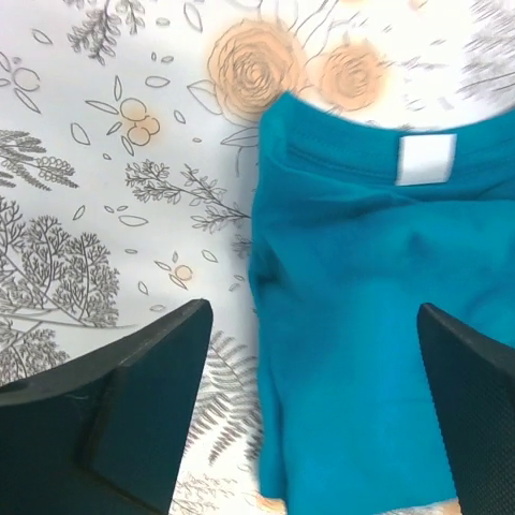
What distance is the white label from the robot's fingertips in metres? 0.100 meters.
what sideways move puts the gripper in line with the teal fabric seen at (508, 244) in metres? 0.083 meters right.
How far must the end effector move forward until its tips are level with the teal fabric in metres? 0.037 meters.
